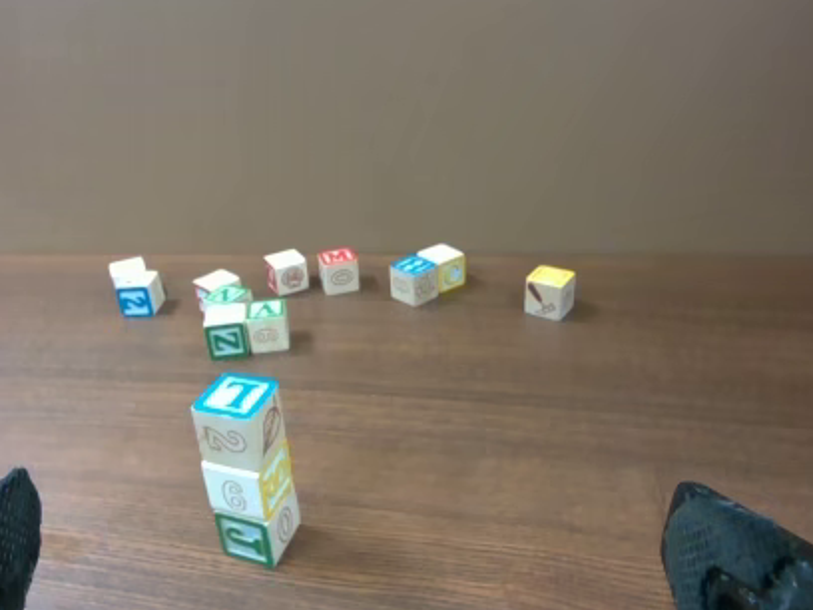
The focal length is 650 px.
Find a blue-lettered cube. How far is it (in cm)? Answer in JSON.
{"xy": [413, 274], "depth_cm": 53.4}
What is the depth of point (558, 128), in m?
0.570
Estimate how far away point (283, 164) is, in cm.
63.4
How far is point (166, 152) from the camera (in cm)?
65.1
